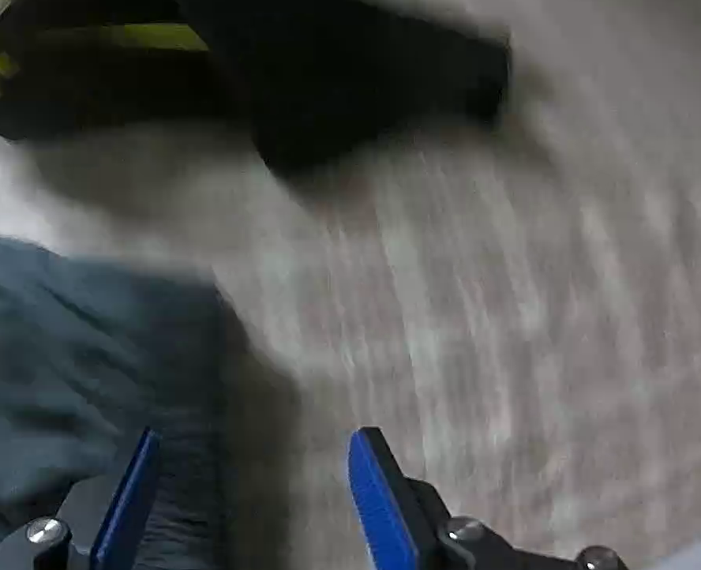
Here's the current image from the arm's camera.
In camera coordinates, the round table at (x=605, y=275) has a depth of 0.198 metres.
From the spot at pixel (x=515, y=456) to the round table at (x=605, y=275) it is 0.092 metres.
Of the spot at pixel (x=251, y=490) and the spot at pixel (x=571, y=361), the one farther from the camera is the spot at pixel (x=571, y=361).
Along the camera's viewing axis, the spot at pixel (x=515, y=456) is 0.164 metres out.
